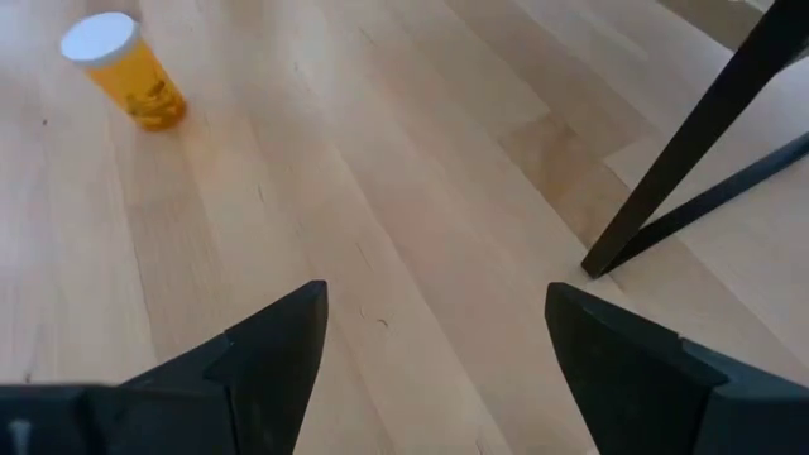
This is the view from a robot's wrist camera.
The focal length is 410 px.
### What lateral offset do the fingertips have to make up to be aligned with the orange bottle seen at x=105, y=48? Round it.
left by 19 centimetres

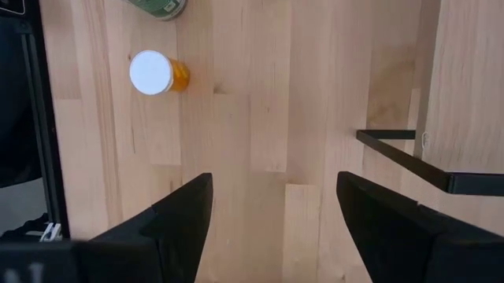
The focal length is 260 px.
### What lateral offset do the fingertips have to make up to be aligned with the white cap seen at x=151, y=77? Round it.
left by 11 centimetres

